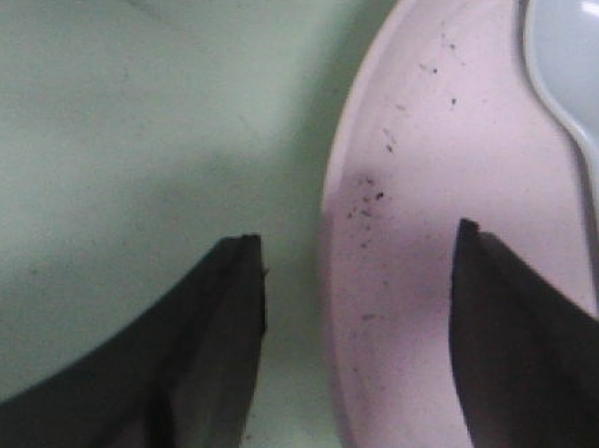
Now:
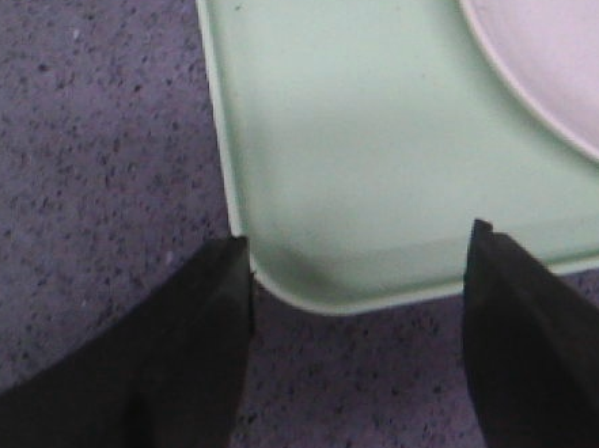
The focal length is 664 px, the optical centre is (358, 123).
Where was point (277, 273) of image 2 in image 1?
out of view
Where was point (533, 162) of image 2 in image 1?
out of view
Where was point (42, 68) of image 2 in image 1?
out of view
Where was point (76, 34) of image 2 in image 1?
out of view
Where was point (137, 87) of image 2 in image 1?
out of view
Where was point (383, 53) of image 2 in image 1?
hidden
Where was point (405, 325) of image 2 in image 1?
out of view
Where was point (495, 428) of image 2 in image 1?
on the gripper
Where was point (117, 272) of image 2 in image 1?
out of view
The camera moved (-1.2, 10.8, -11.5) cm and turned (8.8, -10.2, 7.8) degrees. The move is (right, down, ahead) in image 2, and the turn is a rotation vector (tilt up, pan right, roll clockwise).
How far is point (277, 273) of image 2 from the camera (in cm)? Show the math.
Match in image 1: out of view, so can't triangulate
Estimated depth ≈ 20.9 cm
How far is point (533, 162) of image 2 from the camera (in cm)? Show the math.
Match in image 1: out of view, so can't triangulate
Estimated depth ≈ 24.6 cm
